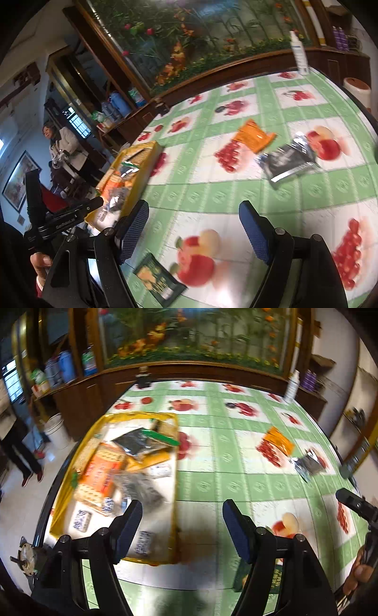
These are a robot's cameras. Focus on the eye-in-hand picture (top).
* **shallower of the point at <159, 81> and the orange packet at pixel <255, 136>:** the orange packet at pixel <255, 136>
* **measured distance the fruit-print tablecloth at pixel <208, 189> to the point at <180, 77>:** 1.296 m
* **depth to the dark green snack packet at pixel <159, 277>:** 0.162 m
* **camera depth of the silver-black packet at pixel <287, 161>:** 0.175 m
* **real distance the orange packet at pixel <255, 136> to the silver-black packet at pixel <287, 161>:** 0.090 m
